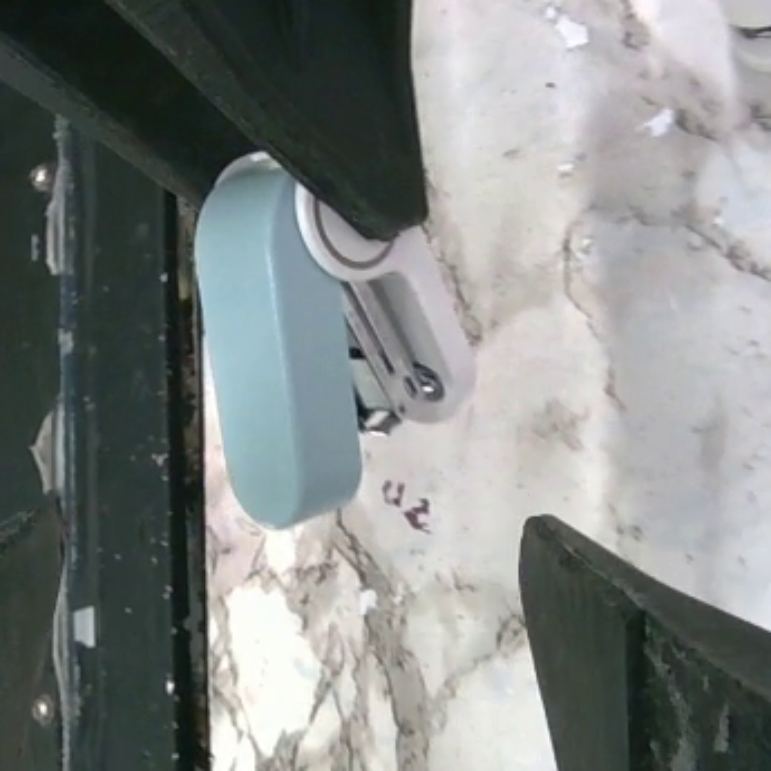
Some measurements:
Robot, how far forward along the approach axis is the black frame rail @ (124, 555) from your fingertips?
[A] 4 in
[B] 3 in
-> [A]
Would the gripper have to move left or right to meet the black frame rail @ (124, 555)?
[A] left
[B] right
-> [A]
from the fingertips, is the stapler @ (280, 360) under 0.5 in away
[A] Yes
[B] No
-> [B]
